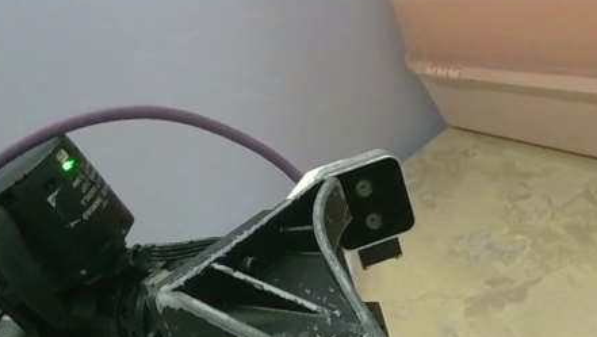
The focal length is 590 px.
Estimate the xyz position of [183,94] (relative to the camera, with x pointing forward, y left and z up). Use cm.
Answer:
(69.6, 13.3, 8.5)

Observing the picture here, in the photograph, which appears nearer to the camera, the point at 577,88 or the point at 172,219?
the point at 577,88

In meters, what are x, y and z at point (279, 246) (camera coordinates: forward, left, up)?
(0.225, 0.007, -0.030)

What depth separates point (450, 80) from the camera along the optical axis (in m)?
0.702

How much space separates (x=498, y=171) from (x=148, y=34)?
0.423 meters

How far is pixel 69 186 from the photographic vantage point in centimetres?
25.4

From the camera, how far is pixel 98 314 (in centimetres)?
27.3

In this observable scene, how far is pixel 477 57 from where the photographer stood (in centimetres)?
64.2

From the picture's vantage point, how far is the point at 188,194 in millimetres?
730

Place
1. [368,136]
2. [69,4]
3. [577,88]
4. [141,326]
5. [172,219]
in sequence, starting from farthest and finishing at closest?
[368,136], [172,219], [69,4], [577,88], [141,326]

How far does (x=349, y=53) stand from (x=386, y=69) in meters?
0.058

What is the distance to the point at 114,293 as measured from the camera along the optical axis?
0.271m

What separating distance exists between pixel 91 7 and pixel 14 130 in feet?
0.508

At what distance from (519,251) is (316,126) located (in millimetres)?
312

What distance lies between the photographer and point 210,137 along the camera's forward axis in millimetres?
722

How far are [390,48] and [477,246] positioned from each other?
30.4 centimetres

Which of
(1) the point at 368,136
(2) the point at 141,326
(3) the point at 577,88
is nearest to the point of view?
(2) the point at 141,326

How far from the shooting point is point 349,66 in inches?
30.02

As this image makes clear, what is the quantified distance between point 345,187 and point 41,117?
0.468 m

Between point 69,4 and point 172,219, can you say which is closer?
point 69,4

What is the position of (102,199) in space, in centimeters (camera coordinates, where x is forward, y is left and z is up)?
(26.5, 8.8, -1.4)

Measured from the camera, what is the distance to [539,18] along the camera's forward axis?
537 mm

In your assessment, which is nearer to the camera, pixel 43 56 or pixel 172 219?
pixel 43 56
